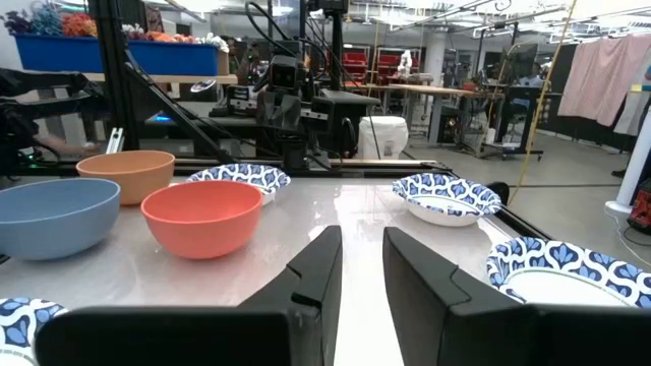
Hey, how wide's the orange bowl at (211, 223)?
approx. 13.2 cm
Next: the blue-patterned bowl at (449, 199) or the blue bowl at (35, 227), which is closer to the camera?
the blue bowl
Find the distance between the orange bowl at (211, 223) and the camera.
approx. 38.7 cm
